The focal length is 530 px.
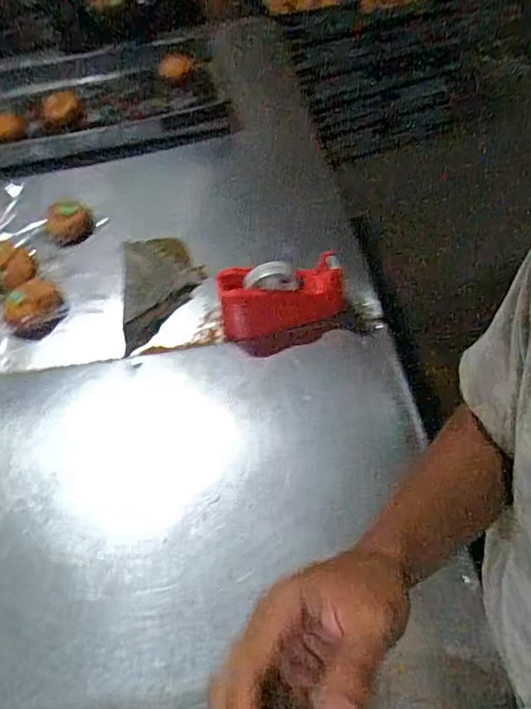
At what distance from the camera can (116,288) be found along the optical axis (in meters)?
0.906

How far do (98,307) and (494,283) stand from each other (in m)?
0.633

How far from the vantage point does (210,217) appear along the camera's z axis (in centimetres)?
136.5

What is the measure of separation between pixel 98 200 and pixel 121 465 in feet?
2.708

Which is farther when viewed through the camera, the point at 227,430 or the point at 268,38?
the point at 227,430

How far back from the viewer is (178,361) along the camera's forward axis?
0.841m

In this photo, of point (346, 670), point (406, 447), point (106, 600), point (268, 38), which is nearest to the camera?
point (346, 670)

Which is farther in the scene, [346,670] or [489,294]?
[489,294]

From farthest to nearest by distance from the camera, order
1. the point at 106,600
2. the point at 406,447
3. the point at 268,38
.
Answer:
the point at 406,447 → the point at 106,600 → the point at 268,38

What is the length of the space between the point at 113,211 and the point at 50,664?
41.05 inches

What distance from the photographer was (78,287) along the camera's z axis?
3.093 feet

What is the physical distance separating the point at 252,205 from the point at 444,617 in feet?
2.376

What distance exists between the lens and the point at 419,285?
0.622m

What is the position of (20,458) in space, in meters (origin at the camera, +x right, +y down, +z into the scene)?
(-0.352, 0.150, 0.762)

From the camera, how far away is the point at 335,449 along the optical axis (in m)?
0.749

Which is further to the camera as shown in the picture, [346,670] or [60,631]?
[60,631]

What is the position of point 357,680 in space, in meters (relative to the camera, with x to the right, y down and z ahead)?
(0.044, 0.156, 0.254)

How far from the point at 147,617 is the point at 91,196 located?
1042 millimetres

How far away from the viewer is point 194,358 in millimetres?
839

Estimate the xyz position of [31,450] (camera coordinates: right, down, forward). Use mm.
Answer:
(-340, 140, 772)

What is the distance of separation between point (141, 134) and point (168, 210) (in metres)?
0.261

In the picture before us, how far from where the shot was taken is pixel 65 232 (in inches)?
40.80

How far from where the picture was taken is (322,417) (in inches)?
30.46
